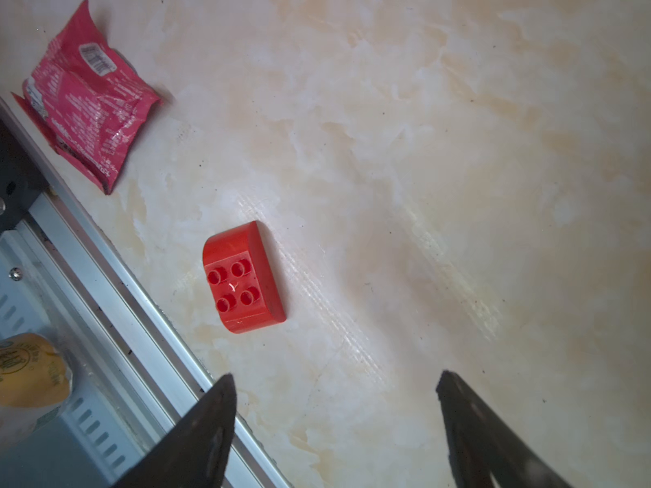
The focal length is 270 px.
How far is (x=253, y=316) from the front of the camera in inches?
6.55

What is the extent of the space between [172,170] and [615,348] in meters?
0.279

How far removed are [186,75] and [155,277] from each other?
0.425 feet

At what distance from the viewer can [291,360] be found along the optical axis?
185 mm

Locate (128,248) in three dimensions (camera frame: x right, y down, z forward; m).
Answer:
(-0.140, 0.003, 0.202)

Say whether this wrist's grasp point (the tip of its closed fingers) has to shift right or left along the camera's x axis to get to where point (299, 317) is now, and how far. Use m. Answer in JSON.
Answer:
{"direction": "left", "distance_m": 0.019}

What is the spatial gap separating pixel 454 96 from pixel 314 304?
13.9 centimetres

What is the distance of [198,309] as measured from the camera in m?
0.196

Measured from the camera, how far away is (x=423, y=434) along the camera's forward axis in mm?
171

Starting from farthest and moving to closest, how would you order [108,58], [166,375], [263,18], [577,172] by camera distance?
[166,375], [108,58], [263,18], [577,172]

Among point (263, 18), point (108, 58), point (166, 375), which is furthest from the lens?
point (166, 375)

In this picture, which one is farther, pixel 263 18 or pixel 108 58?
pixel 108 58

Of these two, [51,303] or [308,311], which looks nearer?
[308,311]

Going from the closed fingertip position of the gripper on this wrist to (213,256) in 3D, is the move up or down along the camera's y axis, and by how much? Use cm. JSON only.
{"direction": "up", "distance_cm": 4.0}

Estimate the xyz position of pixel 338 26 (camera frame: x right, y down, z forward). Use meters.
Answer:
(0.008, -0.116, 0.151)

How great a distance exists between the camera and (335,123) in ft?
0.520

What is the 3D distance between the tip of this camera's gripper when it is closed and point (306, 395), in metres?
0.102

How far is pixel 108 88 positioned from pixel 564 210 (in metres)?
0.272

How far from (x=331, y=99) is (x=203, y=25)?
93mm

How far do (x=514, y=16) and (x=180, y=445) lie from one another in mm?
211

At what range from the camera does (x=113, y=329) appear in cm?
21.6

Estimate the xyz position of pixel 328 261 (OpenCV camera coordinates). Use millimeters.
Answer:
(3, 10, 171)

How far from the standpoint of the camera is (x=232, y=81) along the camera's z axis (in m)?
0.169

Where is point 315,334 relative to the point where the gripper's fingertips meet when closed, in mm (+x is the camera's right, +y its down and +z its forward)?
(-9, 8, 83)

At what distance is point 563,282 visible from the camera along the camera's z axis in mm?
142

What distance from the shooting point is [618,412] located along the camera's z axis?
0.474 ft

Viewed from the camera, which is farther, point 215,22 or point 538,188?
point 215,22
